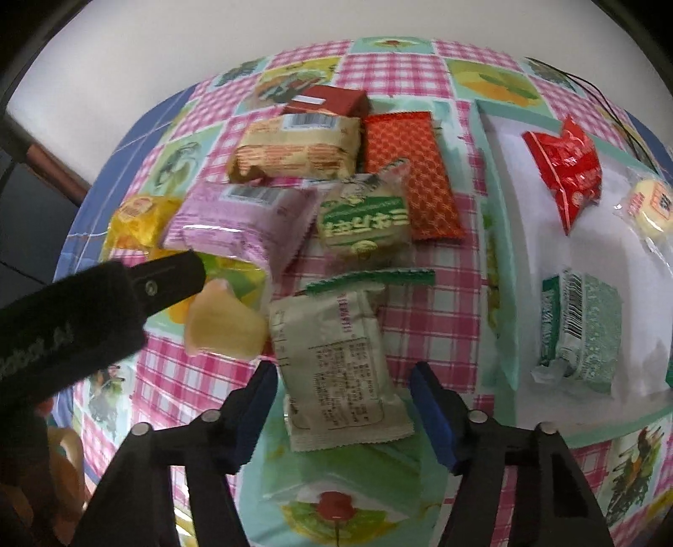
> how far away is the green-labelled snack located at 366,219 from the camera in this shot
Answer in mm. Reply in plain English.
I'd say 127 mm.
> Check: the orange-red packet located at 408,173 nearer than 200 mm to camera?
Yes
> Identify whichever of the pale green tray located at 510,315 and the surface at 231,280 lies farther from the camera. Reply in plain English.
The surface at 231,280 is further away.
